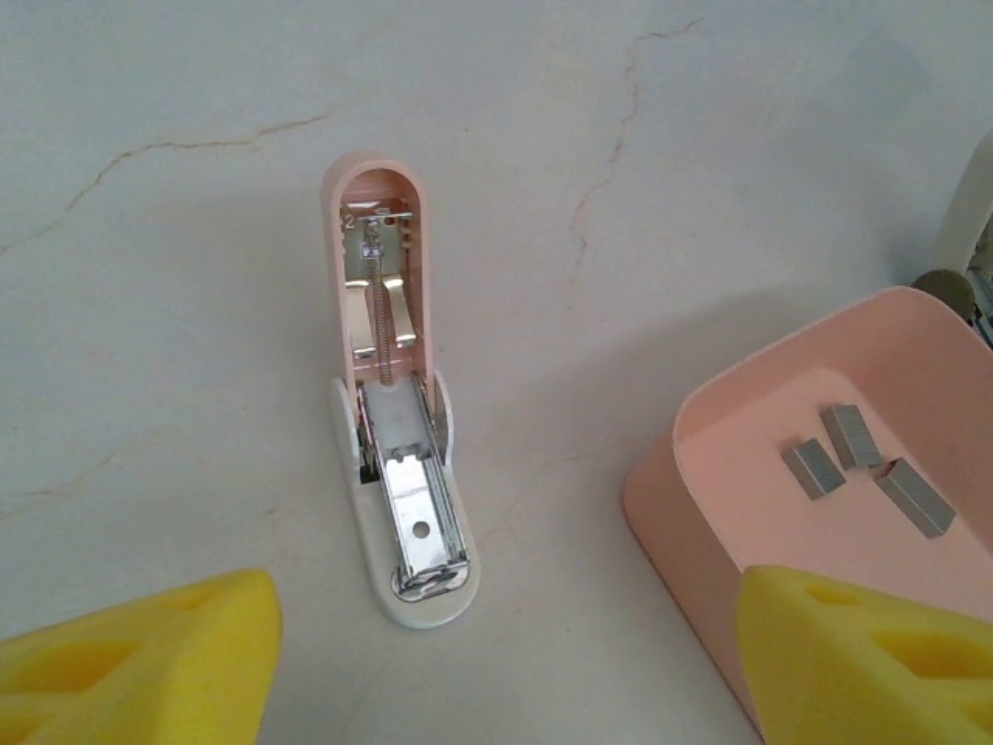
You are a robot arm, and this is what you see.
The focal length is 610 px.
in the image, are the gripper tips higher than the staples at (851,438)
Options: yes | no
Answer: no
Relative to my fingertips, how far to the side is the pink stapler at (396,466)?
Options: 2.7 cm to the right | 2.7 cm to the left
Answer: 2.7 cm to the left
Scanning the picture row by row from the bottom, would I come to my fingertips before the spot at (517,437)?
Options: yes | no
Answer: yes
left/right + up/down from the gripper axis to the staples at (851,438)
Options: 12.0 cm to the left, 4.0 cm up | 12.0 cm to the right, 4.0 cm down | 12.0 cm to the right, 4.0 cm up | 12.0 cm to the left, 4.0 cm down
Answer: 12.0 cm to the right, 4.0 cm down
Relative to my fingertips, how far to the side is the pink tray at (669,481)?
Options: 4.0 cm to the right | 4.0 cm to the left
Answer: 4.0 cm to the right
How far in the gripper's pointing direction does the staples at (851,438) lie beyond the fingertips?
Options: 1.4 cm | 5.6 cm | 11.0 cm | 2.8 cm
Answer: 11.0 cm
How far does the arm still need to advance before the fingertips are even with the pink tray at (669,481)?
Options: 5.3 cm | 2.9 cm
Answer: 5.3 cm
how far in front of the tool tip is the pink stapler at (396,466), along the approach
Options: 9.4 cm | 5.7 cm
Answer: 5.7 cm
